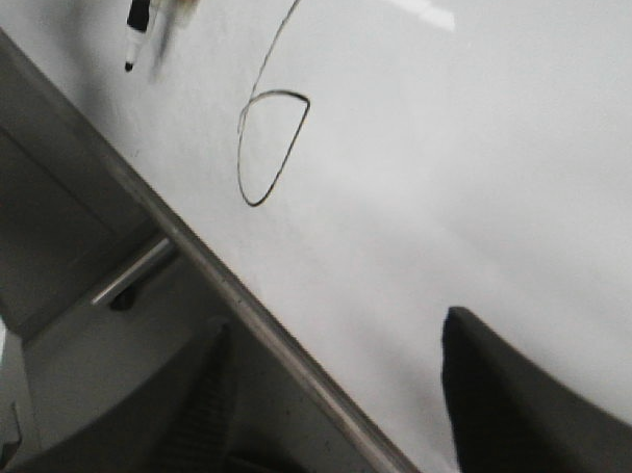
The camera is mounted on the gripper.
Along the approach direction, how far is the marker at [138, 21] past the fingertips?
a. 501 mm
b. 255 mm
b
